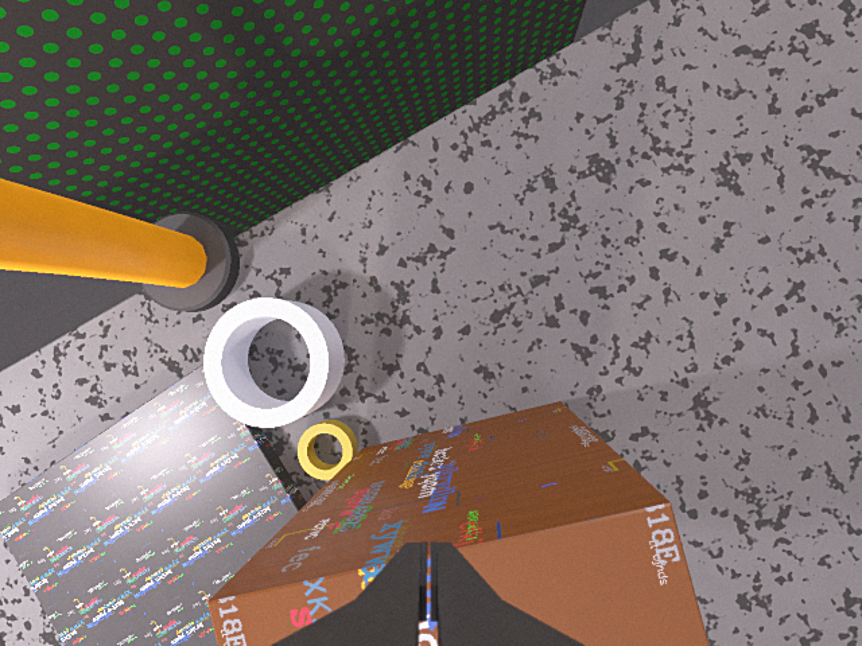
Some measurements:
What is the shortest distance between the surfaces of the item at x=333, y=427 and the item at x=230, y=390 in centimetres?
Approximately 1.1 centimeters.

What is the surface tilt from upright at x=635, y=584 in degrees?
Approximately 90 deg.

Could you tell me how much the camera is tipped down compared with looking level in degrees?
Approximately 84 deg.

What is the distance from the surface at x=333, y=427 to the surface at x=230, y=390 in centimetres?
Approximately 8.9 centimeters.

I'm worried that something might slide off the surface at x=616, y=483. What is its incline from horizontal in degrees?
Approximately 90 deg.

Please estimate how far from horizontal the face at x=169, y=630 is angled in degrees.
Approximately 0 deg.

